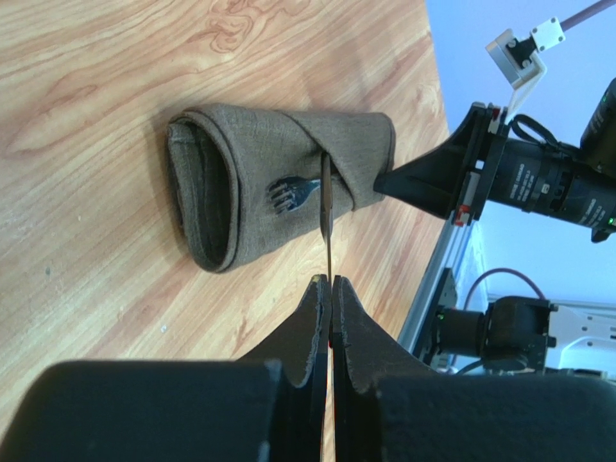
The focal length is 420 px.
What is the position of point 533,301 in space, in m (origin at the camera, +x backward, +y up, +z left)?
(-0.499, -0.088, -0.281)

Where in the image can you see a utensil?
[325,206]

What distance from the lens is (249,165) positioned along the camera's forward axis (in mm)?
248

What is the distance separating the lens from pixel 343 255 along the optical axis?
0.377m

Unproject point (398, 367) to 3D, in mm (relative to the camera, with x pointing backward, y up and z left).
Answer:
(-73, -24, -16)

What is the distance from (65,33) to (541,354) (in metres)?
0.524

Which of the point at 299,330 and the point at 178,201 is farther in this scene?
the point at 178,201

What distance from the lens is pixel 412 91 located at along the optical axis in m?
0.518

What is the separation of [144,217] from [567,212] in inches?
12.30

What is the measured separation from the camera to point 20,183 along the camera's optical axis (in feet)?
0.549

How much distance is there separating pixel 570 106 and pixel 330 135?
18.52 inches

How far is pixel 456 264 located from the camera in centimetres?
68.1

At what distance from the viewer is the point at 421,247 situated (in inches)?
21.67

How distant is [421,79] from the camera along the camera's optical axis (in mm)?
545

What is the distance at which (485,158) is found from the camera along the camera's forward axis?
1.101ft

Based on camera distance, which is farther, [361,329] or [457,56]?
[457,56]

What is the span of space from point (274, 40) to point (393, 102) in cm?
21.1

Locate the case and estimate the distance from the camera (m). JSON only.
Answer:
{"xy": [255, 193], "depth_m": 0.254}

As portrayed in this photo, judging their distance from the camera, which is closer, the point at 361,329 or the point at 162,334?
the point at 361,329
